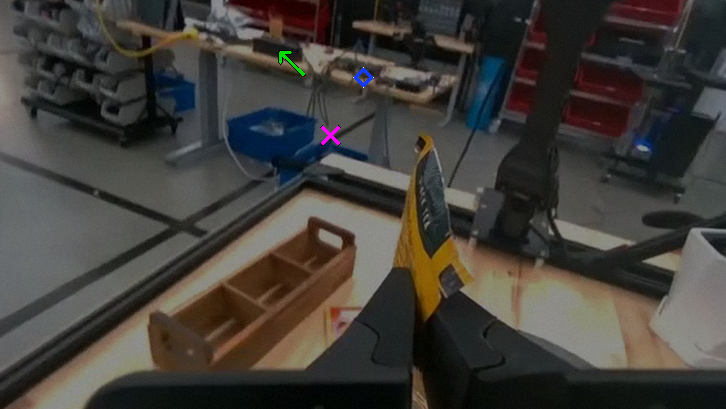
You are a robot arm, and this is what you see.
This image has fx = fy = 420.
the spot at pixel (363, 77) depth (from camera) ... 2.1 m.
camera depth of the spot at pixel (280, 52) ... 2.2 m.
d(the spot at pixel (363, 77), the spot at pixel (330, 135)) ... 1.4 m.
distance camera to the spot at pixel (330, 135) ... 3.5 m.
